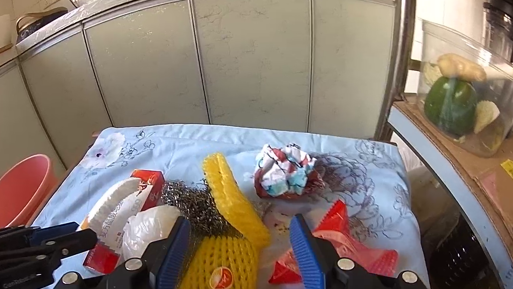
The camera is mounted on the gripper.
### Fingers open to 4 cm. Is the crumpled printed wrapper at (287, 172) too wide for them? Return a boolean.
true

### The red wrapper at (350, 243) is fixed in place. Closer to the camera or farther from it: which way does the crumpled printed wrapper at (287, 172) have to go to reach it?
closer

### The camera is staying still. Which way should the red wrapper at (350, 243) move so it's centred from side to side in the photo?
left

